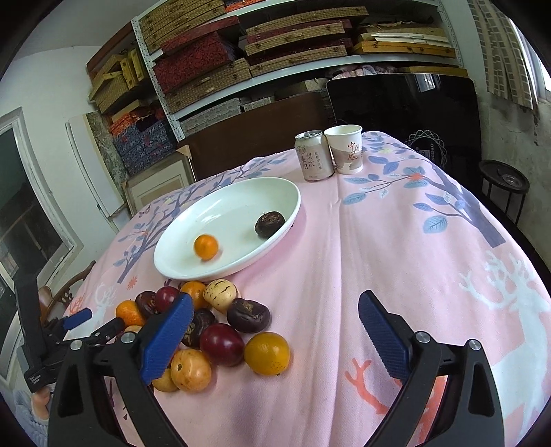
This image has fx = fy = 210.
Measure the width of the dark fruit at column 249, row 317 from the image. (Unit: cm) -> 4.1
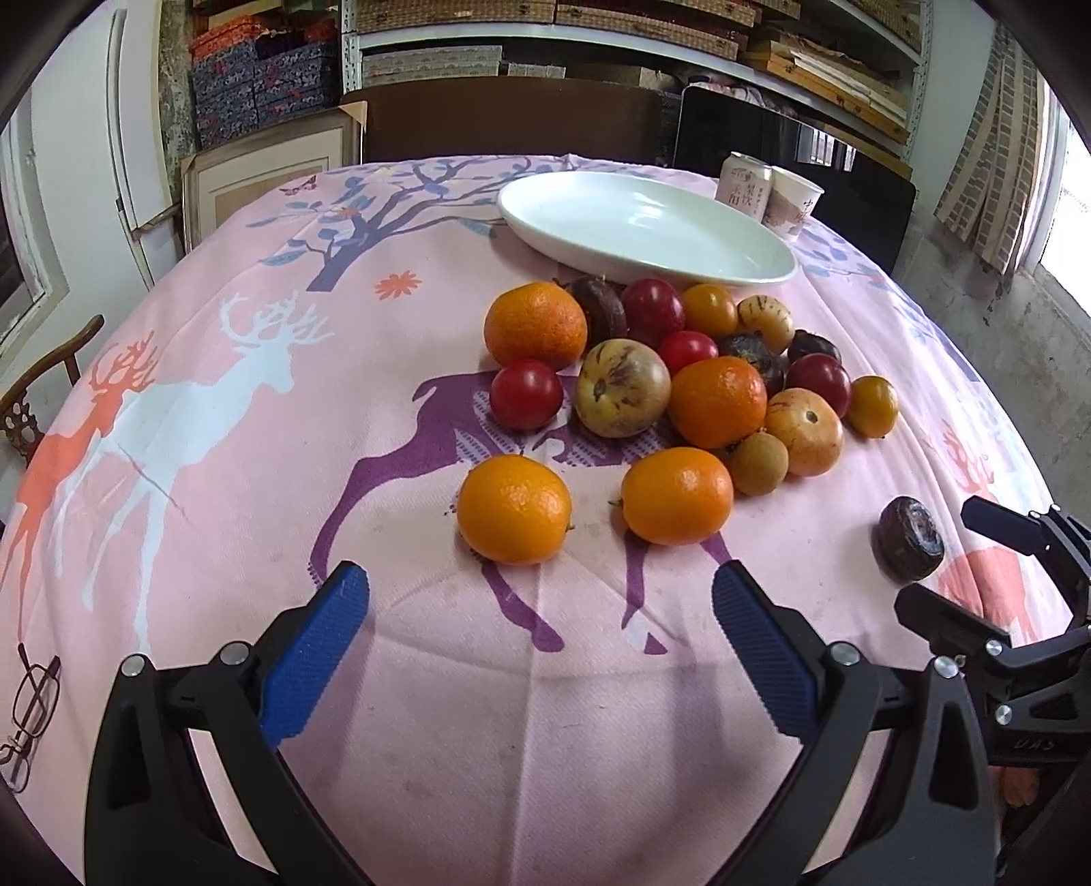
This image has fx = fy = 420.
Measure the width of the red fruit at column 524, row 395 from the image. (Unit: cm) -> 3.0
